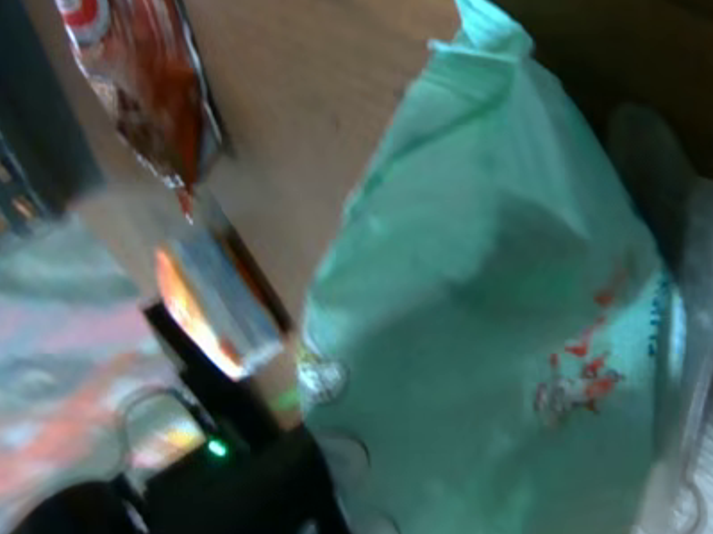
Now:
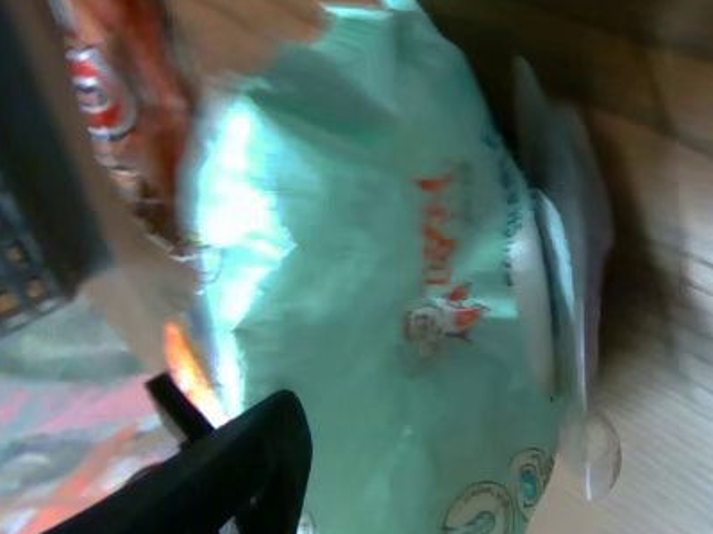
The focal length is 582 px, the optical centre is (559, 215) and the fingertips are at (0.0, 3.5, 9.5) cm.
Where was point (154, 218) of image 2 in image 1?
[137, 136]
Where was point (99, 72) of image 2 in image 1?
out of view
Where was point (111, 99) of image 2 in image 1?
out of view
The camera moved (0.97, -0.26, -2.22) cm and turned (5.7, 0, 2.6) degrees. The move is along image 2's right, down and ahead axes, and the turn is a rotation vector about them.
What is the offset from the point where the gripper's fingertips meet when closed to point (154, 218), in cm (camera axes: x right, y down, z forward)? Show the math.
In image 1: (137, 136)
Lens distortion: small
Corrected for the turn = (137, 136) rotated by (-5.7, 0, -2.6) degrees = (138, 213)
Parallax in x = 138 - 154 = -16 px
Pixels from centre = 138 - 559 = -421 px
Depth = (focal length × move right - pixels from centre × move ahead) / parallax = (582 × 0.97 - (-421) × (-2.22)) / (-16) = (564.54 - 934.62) / (-16) = -370.08 / (-16) = 23.1 cm
Right of the camera ≈ -16.3 cm
Down from the camera ≈ 0.1 cm
Offset = (right, down, depth) - fingertips = (-16.3, 0.1, 23.1) - (0.0, 3.5, 9.5) = (-16.3, -3.4, 13.6) cm
Would closing now pinch that exact spot? no
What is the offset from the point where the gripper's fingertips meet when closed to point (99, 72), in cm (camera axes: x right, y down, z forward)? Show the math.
In image 1: out of view, so can't triangulate
Depth ≈ 20.6 cm
Right of the camera ≈ -16.5 cm
Down from the camera ≈ -5.1 cm
Offset = (right, down, depth) - fingertips = (-16.5, -5.1, 20.6) - (0.0, 3.5, 9.5) = (-16.5, -8.6, 11.1) cm
Would closing now pinch that exact spot? no
